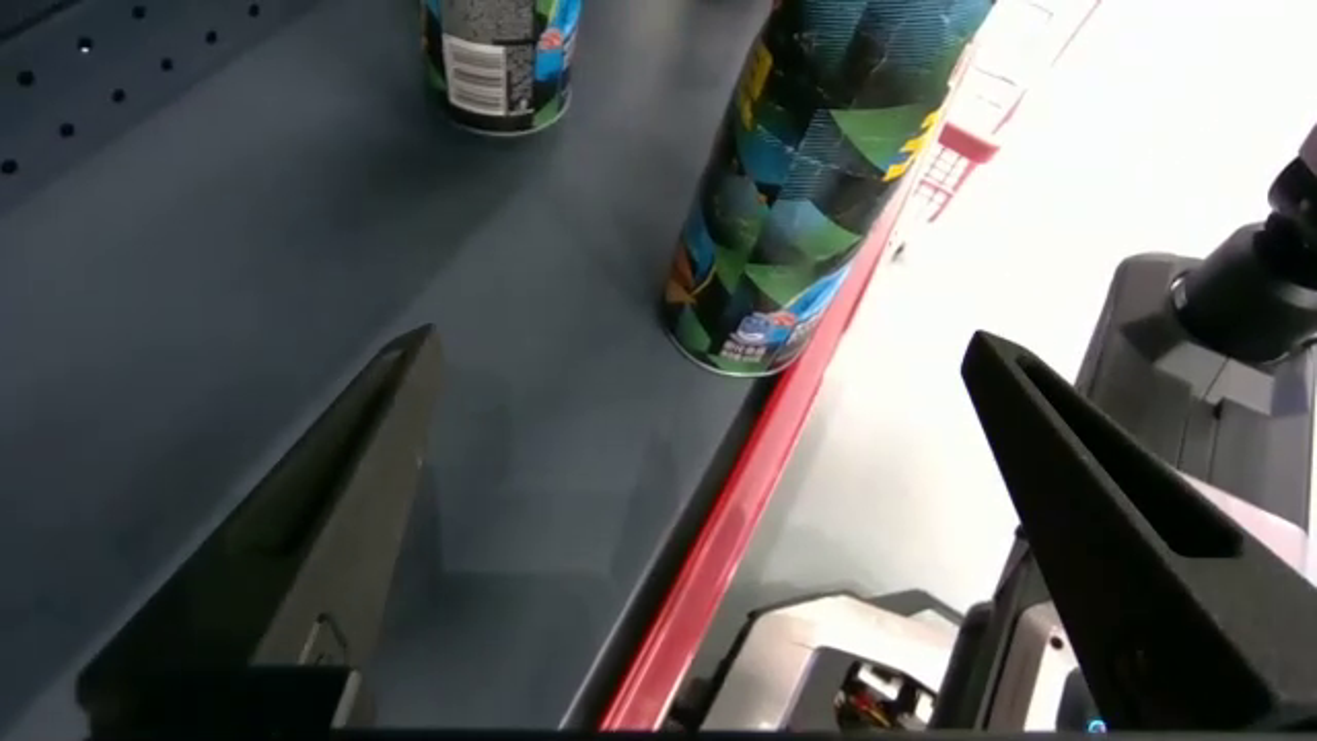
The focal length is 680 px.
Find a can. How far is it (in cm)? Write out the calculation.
Position in the image: (496, 42)
Endpoints: (426, 67), (568, 67)
Size in pixels = 568 - 426 = 142 px
Real size ≈ 6.2 cm
Distance = focal length · real size / size in pixels = 680 · 6.2 / 142 = 29.7 cm
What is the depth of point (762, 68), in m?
0.176
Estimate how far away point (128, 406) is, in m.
0.236
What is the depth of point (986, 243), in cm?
158.3
